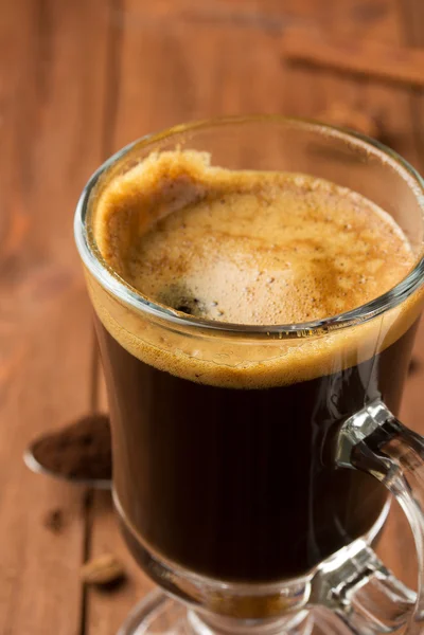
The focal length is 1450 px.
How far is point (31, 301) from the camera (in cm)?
48.9
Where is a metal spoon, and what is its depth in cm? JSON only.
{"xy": [75, 453], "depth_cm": 43.7}
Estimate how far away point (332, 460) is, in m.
0.328
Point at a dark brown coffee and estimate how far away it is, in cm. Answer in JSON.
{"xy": [244, 393], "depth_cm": 31.2}
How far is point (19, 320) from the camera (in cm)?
48.2
